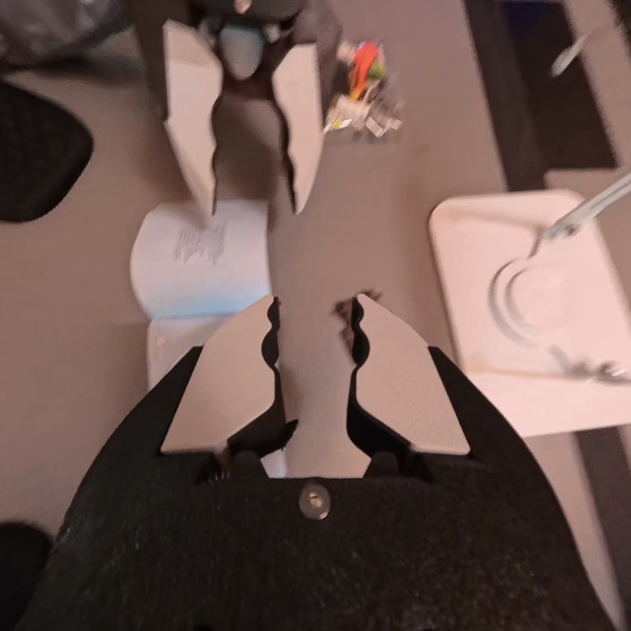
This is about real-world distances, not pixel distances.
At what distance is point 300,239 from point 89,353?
0.674 ft

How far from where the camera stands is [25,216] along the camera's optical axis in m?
0.236

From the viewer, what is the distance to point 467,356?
0.233 m

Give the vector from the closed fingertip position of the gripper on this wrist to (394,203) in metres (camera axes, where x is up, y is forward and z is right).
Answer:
(0.104, 0.122, 0.079)

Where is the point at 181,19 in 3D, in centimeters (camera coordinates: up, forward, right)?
(14.6, 13.0, -6.6)

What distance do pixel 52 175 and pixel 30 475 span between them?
9.82 inches

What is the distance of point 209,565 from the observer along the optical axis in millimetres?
42

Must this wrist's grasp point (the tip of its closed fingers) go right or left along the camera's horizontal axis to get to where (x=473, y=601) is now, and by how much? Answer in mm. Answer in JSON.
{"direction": "right", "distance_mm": 23}

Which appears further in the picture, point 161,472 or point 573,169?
point 573,169

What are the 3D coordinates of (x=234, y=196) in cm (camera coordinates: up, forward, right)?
(11.7, 25.8, -7.9)

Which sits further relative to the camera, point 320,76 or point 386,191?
point 386,191

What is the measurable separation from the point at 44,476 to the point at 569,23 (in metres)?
0.727

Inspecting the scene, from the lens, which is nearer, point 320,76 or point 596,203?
point 320,76

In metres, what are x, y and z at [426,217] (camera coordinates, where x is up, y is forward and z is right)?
(0.098, 0.264, 0.111)

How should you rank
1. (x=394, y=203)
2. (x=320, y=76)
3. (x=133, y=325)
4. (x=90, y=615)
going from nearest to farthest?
(x=90, y=615), (x=320, y=76), (x=133, y=325), (x=394, y=203)

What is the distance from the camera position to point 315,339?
0.765ft

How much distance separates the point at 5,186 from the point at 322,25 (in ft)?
0.941

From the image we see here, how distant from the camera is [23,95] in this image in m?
0.246

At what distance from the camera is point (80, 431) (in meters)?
0.208

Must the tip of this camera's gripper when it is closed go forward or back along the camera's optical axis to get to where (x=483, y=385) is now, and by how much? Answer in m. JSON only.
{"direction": "forward", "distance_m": 0.085}

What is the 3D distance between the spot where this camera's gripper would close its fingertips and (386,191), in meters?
0.186

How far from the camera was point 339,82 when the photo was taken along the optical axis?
0.282 metres

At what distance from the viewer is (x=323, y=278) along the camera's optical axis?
0.245m

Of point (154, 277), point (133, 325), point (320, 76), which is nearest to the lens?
point (320, 76)

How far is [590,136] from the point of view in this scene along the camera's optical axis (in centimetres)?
29.6

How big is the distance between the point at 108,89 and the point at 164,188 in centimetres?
13.4

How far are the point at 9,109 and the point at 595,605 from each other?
44.7 cm
